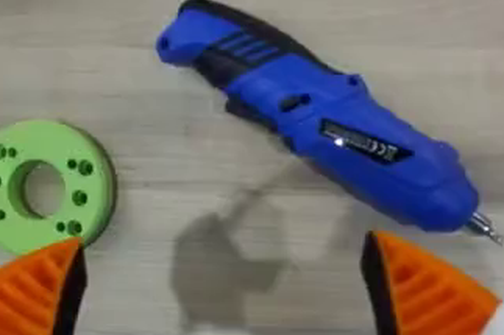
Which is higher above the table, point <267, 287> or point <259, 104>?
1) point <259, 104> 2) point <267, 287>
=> 1) point <259, 104>
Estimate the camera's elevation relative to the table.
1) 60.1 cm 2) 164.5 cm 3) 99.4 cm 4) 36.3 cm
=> 4) 36.3 cm
